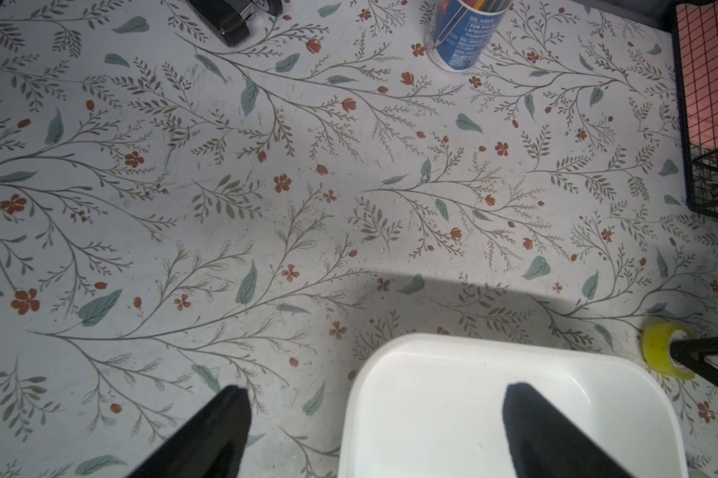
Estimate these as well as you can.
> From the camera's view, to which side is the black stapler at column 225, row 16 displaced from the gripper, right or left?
left
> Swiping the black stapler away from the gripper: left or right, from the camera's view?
left
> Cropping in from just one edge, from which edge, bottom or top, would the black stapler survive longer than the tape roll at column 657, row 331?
bottom
